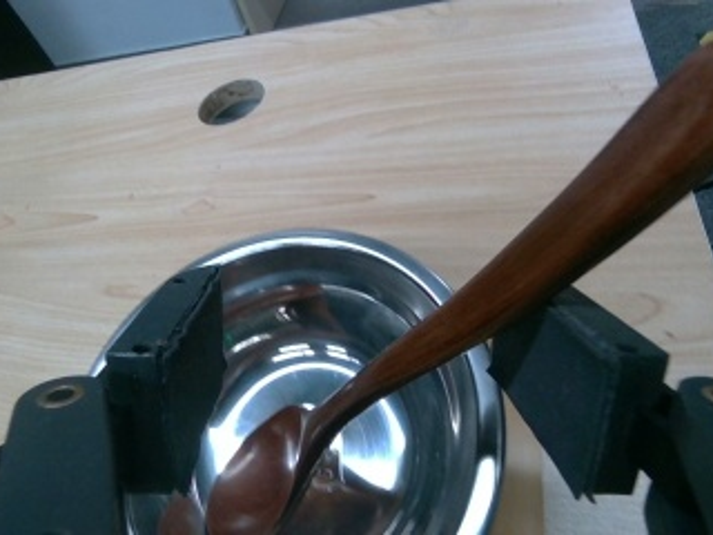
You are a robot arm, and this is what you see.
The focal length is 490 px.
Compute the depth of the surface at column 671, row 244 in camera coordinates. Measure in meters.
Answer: 0.200
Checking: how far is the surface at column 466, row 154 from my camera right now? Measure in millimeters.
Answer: 253
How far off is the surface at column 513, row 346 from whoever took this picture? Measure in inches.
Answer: 3.7
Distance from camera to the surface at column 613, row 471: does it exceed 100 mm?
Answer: No.
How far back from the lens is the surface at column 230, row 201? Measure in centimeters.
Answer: 27.1
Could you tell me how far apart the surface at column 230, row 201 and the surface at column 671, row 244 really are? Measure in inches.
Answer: 8.3
